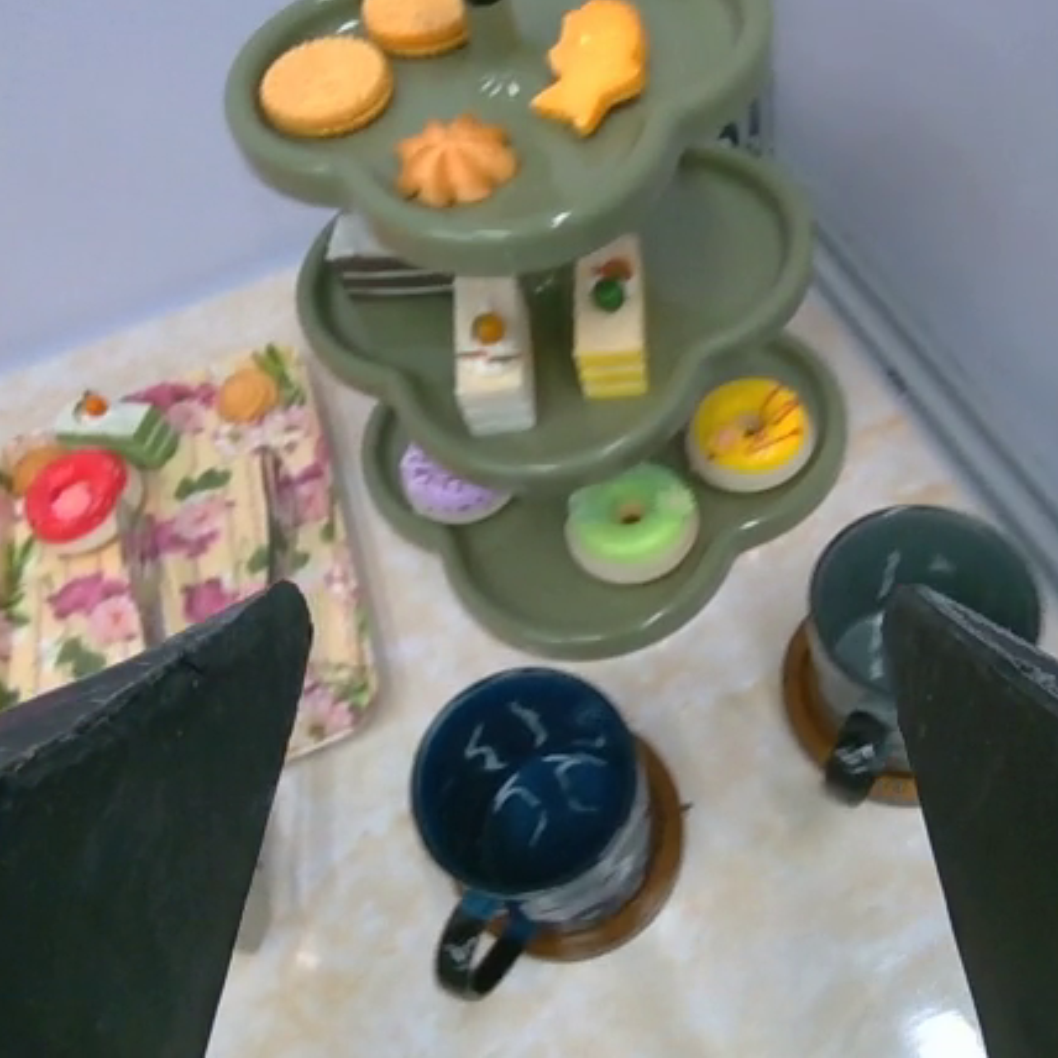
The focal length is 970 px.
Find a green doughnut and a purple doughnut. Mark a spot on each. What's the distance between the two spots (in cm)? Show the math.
Green doughnut: pixel (634, 520), depth: about 51.8 cm
Purple doughnut: pixel (448, 503), depth: about 53.1 cm
Offset in the image plane: about 10.2 cm
Depth offset = 53.1 - 51.8 = 1.3 cm
Distance = sqrt(offset in the image plane^2 + depth offset^2) = sqrt(10.2^2 + 1.3^2) = 10.3 cm
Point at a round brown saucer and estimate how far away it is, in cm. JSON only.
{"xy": [814, 730], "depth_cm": 44.6}
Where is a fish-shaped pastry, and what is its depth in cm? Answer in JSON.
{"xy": [601, 50], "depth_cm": 34.4}
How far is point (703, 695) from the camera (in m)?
0.48
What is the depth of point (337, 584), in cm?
54.2
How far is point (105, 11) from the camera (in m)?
0.57
